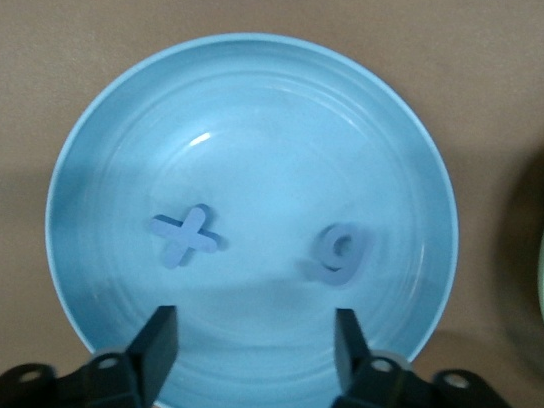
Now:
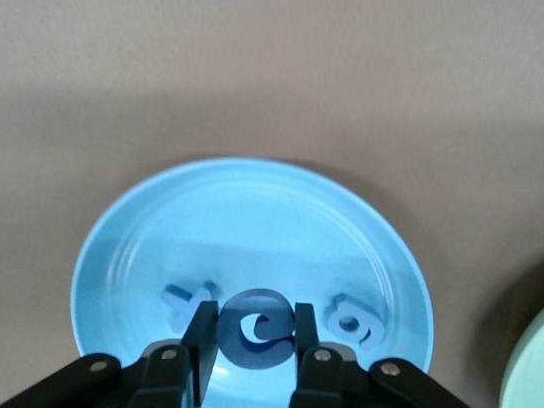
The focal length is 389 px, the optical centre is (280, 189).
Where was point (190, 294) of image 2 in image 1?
[181, 221]
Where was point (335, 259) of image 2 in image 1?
[336, 157]
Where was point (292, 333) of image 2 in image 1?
moved
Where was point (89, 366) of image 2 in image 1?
on the gripper
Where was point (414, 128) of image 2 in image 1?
[400, 2]
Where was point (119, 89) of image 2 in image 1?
out of view
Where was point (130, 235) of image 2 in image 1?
[108, 155]
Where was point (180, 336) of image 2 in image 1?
[175, 278]
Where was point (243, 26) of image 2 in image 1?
out of view
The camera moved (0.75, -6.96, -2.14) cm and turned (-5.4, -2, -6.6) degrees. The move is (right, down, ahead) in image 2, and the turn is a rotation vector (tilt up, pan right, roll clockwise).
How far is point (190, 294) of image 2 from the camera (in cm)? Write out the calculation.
Match in image 1: (181, 221)
Lens distortion: small
Without the rotation = (181, 221) rotated by (5.4, 2, 6.6) degrees = (195, 174)
Disparity in y = 174 − 294 = -120 px
Pixels from centre = 174 − 189 = -15 px
Depth = (focal length × move down − pixels from centre × move ahead) / disparity = (389 × (-6.96) − (-15) × (-2.14)) / (-120) = (-2707.44 − 32.1) / (-120) = -2739.54 / (-120) = 22.8 cm
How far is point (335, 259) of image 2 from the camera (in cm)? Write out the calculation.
Match in image 1: (336, 157)
Lens distortion: small
Without the rotation = (336, 157) rotated by (5.4, 2, 6.6) degrees = (356, 127)
Disparity in y = 127 − 259 = -132 px
Pixels from centre = 127 − 189 = -62 px
Depth = (focal length × move down − pixels from centre × move ahead) / disparity = (389 × (-6.96) − (-62) × (-2.14)) / (-132) = (-2707.44 − 132.68) / (-132) = -2840.12 / (-132) = 21.5 cm
